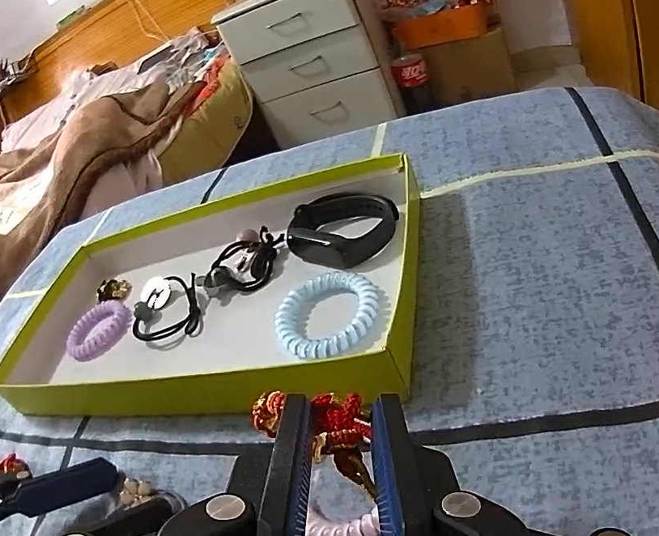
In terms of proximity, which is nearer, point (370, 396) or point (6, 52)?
point (370, 396)

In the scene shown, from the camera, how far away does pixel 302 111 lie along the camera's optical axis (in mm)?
1423

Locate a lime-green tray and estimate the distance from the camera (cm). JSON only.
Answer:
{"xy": [210, 389], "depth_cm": 21.0}

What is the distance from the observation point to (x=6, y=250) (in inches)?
30.93

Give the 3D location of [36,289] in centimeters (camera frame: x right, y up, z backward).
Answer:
(-29.9, -1.9, -44.5)

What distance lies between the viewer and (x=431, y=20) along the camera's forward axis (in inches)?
54.42

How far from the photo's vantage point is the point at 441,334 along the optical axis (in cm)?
21.3

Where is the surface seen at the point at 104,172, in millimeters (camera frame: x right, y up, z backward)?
(-441, 190, -895)

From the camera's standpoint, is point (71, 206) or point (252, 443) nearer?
point (252, 443)

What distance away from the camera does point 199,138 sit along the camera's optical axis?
1.206m

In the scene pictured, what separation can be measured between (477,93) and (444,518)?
64.16 inches

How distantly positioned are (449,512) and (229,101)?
1.387m

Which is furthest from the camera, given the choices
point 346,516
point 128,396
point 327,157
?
point 327,157

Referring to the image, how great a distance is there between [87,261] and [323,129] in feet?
3.800

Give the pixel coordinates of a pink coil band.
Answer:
[345, 531]

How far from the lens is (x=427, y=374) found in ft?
0.657

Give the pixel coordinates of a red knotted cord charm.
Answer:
[341, 429]

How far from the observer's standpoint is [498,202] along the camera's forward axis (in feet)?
0.870

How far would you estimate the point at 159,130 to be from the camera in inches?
44.41

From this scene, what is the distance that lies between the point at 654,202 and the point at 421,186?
0.471ft
